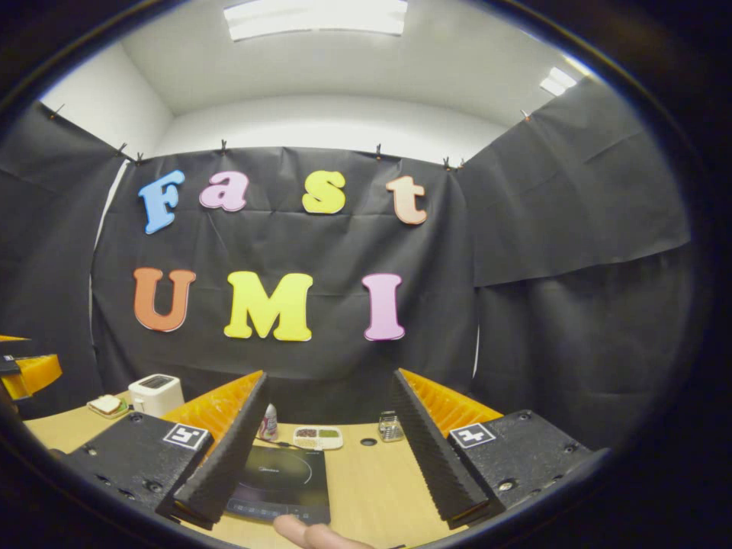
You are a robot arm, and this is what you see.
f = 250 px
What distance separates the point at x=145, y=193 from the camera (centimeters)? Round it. Approximately 85 cm
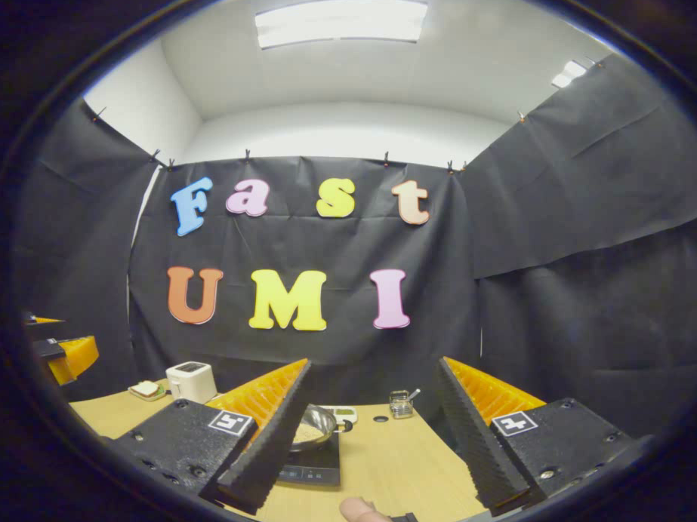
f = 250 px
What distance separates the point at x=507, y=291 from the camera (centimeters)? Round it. Approximately 86 cm
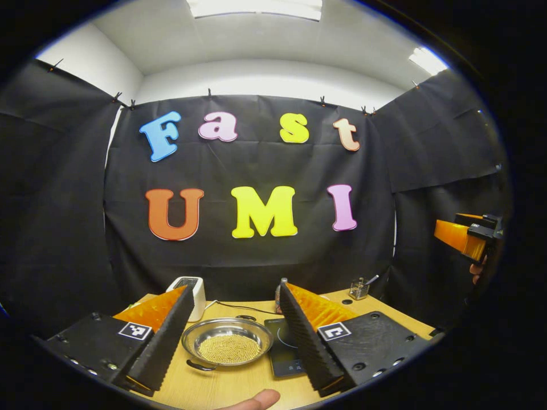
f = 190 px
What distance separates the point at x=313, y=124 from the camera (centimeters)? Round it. Approximately 112 cm
